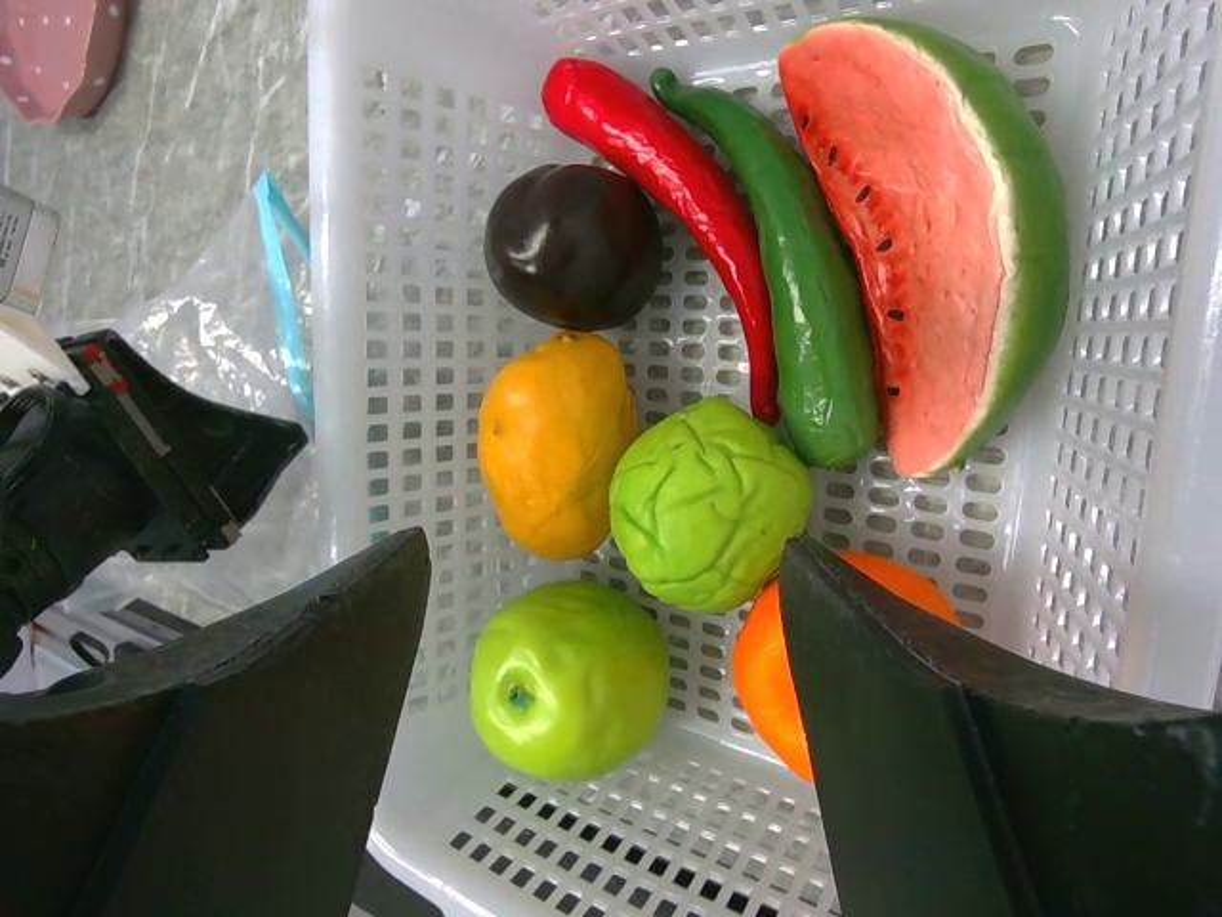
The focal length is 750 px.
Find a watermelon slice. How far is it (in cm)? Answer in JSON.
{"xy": [930, 161], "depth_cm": 21.1}
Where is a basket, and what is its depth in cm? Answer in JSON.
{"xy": [1072, 549], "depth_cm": 20.2}
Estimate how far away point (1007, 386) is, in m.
0.213
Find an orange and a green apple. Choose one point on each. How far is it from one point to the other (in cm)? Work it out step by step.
Orange: at (558, 411), depth: about 26.6 cm
Green apple: at (569, 669), depth: about 26.9 cm
Gap across the image: about 9.2 cm
Depth gap = 26.9 - 26.6 = 0.3 cm
Straight-line distance = sqrt(gap across the image^2 + depth gap^2) = sqrt(9.2^2 + 0.3^2) = 9.2 cm
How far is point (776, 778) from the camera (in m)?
0.299
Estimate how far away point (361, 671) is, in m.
0.113
